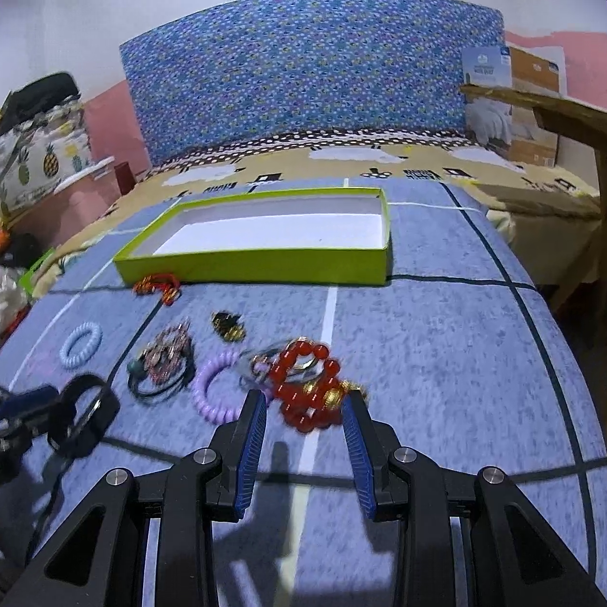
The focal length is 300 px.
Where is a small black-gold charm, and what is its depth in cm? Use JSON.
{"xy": [227, 326], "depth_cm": 20.5}
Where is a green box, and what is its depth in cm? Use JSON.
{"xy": [308, 217], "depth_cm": 34.2}
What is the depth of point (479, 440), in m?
0.127
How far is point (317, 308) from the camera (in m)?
0.219
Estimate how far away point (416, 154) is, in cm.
86.1
